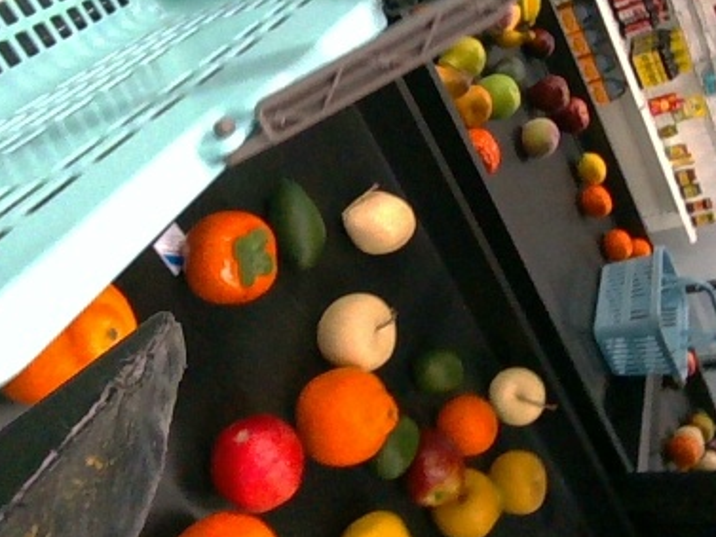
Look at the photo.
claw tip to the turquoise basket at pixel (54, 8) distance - 40 centimeters
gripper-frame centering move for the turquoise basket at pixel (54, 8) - left: 21 centimeters, down: 6 centimeters
